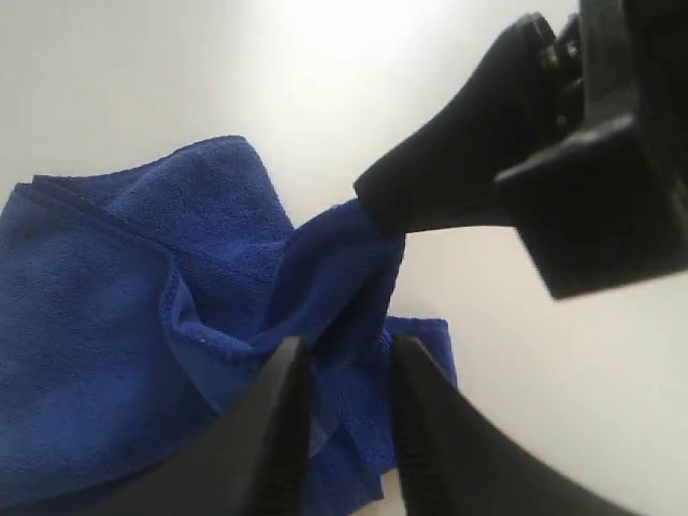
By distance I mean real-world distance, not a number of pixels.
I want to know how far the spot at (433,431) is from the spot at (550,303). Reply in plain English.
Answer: Looks like 27.0cm.
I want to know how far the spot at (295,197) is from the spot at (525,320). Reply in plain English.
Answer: Looks like 15.3cm.
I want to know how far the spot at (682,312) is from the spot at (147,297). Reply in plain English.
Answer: Looks like 32.8cm.
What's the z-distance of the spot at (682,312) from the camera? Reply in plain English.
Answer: About 34.8cm.
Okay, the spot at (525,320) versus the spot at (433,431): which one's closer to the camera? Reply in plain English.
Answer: Should be the spot at (433,431).
